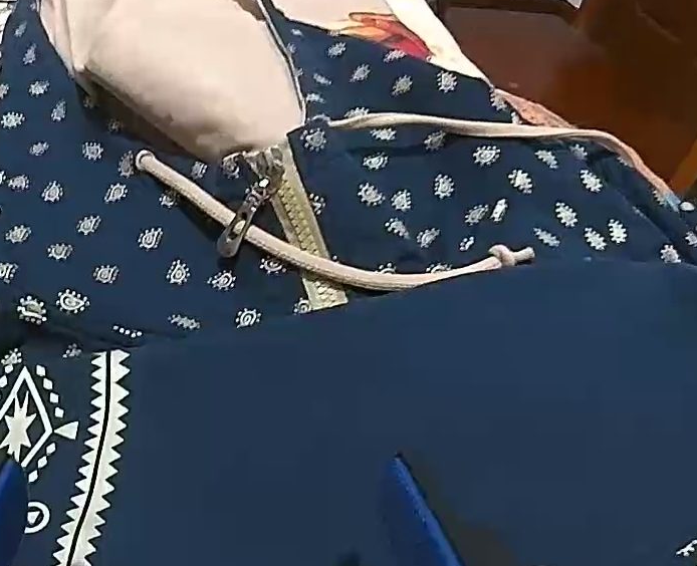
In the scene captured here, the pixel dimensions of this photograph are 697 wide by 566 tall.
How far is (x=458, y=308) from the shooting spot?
23.1 cm

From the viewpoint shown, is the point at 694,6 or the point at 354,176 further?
the point at 694,6

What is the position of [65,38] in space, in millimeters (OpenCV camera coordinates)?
(-149, -138, 296)

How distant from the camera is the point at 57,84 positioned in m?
0.28

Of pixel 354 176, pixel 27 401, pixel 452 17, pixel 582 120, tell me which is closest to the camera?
pixel 27 401

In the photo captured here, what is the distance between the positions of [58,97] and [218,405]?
18.9cm

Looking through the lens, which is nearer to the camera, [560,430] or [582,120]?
[560,430]

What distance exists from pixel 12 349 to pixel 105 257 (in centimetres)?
5.6

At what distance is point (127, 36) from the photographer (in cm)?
25.0

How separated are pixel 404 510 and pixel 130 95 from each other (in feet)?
0.71

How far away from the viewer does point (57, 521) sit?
0.17 meters

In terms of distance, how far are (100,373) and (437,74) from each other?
0.21 m

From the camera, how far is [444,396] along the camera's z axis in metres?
0.21

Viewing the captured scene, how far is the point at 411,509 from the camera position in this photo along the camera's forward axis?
104mm

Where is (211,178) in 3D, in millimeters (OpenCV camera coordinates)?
(-57, -45, 255)

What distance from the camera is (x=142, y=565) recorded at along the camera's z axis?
0.532 ft

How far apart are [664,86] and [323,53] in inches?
76.41

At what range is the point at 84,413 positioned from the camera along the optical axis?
0.20 metres

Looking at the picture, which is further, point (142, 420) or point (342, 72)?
point (342, 72)

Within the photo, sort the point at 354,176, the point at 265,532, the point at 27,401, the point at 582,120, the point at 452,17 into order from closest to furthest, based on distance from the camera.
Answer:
1. the point at 265,532
2. the point at 27,401
3. the point at 354,176
4. the point at 582,120
5. the point at 452,17

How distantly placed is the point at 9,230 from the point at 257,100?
0.13 m

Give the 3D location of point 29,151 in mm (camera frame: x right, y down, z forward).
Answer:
(-154, -67, 269)

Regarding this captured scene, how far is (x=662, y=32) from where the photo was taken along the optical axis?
1776mm
